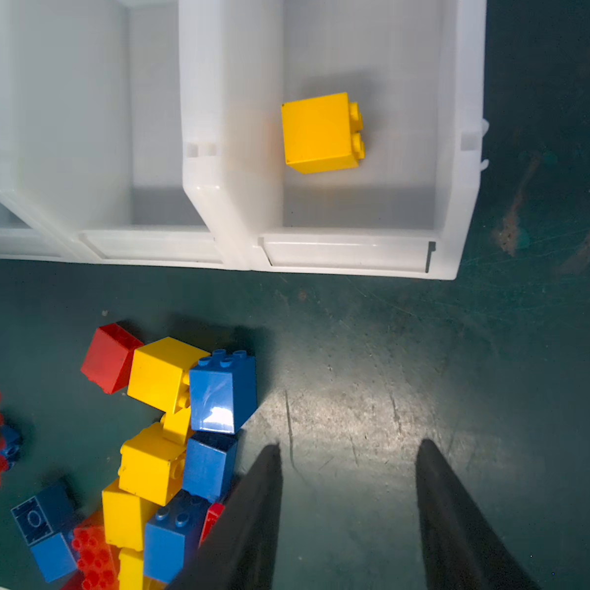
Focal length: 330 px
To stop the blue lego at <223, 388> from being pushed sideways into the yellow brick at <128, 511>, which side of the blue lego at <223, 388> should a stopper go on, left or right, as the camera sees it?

left

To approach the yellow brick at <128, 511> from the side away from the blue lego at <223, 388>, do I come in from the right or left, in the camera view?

left

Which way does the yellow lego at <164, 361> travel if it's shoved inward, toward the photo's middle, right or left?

right

